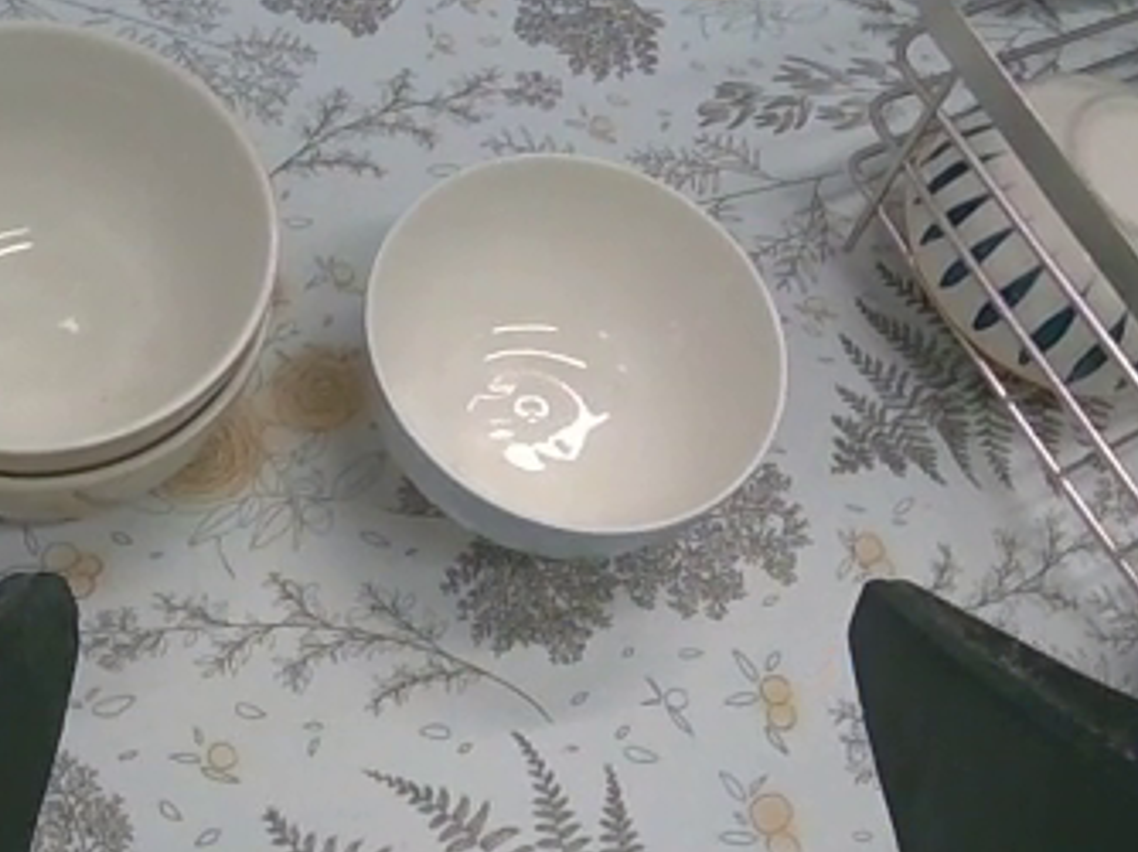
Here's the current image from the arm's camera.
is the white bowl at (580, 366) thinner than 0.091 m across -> No
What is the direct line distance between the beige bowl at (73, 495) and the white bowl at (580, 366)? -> 0.160 m
